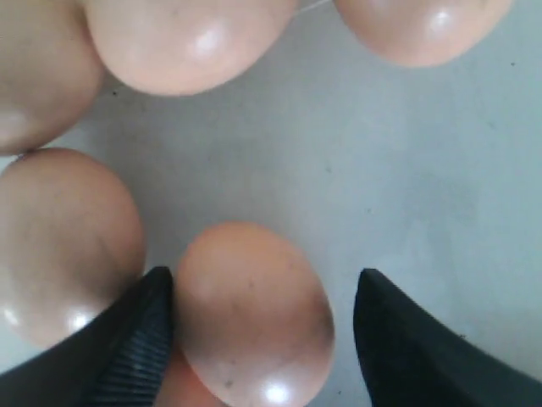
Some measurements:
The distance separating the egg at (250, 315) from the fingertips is 23mm.
